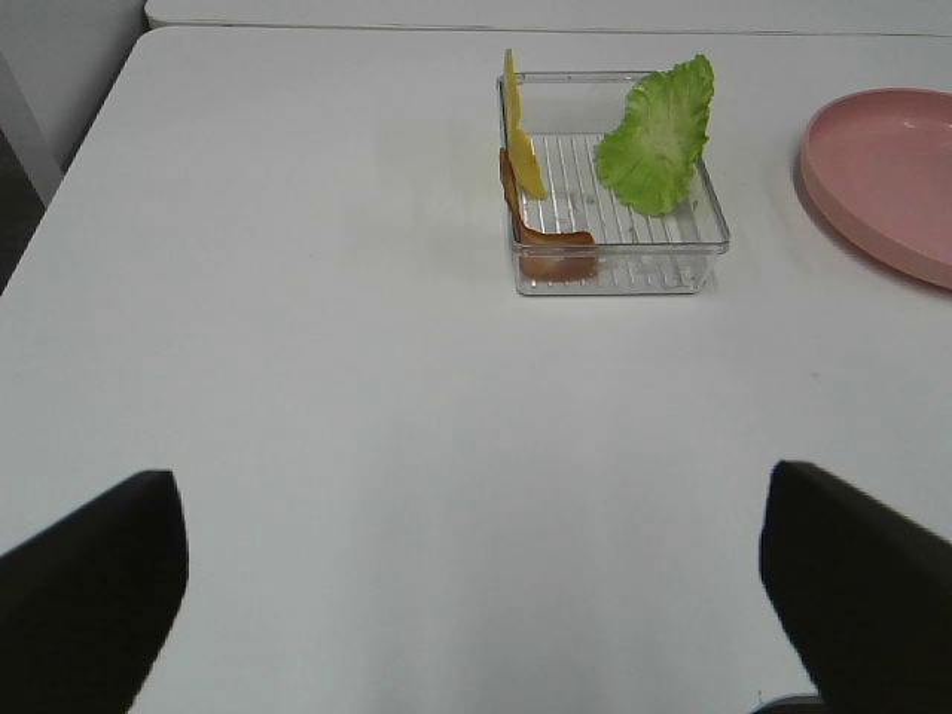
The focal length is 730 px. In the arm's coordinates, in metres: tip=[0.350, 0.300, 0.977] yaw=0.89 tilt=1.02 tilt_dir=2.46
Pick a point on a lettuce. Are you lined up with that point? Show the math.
Lettuce: at (649, 155)
Going straight down, the gripper lands: below the picture
Gap right in the picture ≈ 0.128 m
Gap up in the picture ≈ 0.358 m
Picture right, in the arm's axes = (cos(yaw), sin(yaw)) = (cos(0.89), sin(0.89)) = (0.629, 0.777)
Picture up, in the arm's axes = (-sin(yaw), cos(yaw)) = (-0.777, 0.629)
Move = gap right · picture right + gap up · picture up = 0.128 · (0.629, 0.777) + 0.358 · (-0.777, 0.629) = (-0.198, 0.325) m
New position = tip + move = (0.350, 0.300) + (-0.198, 0.325) = (0.152, 0.625) m
Length of the move = √((-0.198)² + 0.325²) = 0.381 m
Lined up (within 0.02 m)? 0.381 ≥ 0.02, so no
